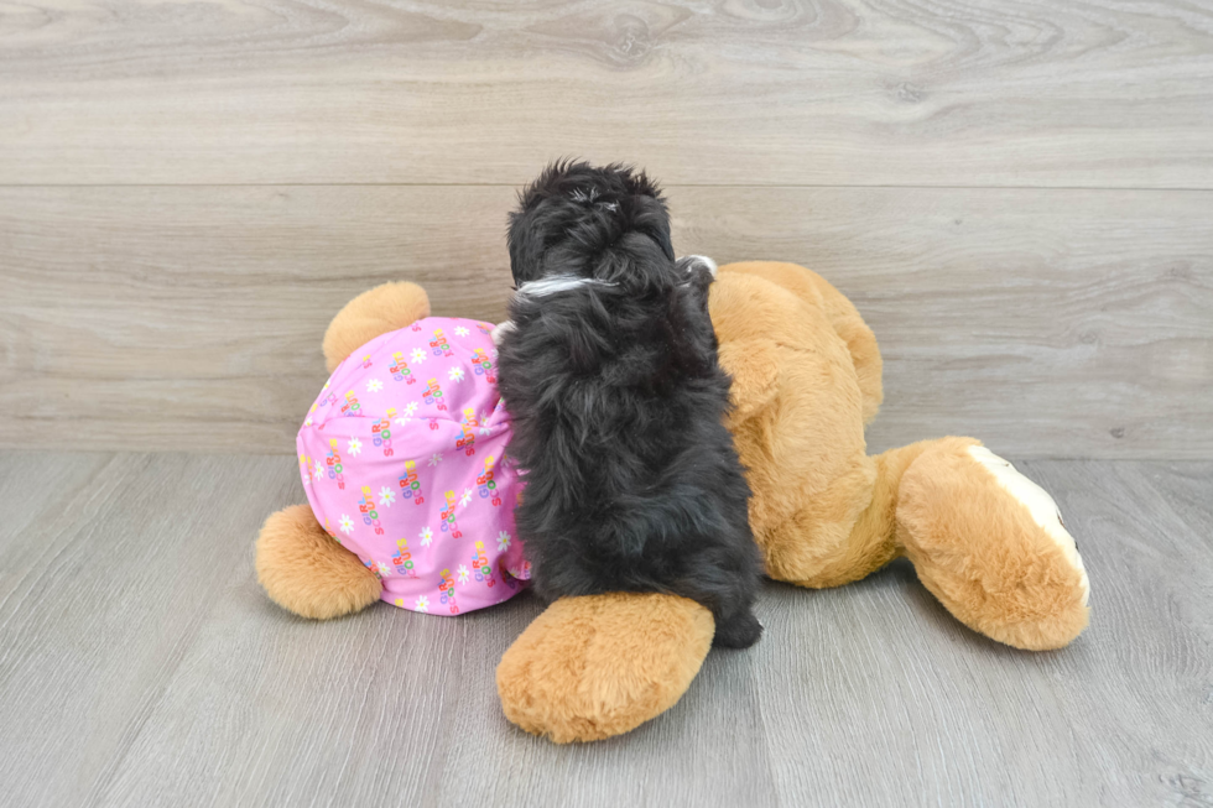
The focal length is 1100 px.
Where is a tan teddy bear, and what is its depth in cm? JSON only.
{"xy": [790, 516], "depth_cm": 66.1}
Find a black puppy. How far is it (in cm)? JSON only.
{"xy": [621, 404], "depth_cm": 59.5}
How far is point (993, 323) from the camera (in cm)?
81.4
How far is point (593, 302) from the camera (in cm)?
59.6
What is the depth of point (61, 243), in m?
0.81
